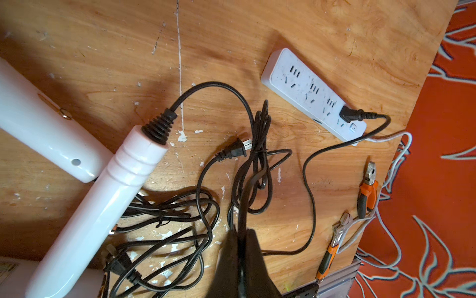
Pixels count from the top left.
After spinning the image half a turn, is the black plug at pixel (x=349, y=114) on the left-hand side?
yes
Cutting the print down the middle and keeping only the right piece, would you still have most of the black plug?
yes
